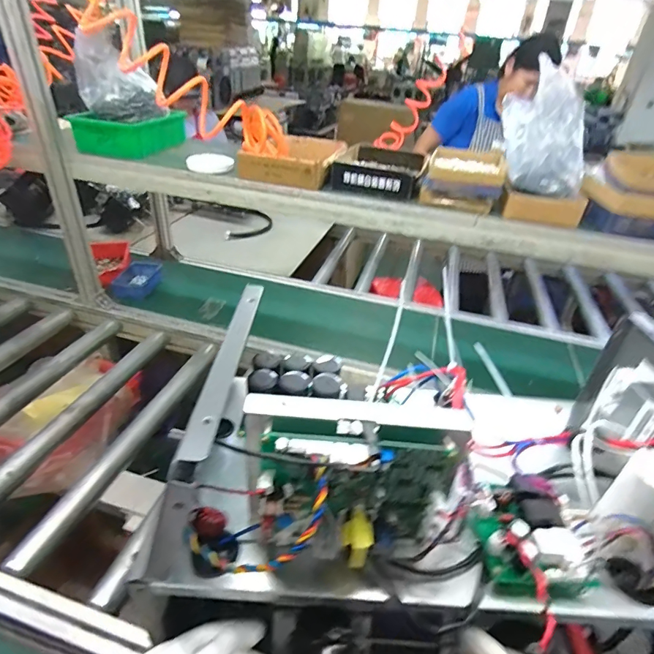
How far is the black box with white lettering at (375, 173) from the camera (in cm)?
89.3
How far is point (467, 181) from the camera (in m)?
0.804
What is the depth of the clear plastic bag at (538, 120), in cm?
76.2
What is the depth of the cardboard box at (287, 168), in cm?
92.8
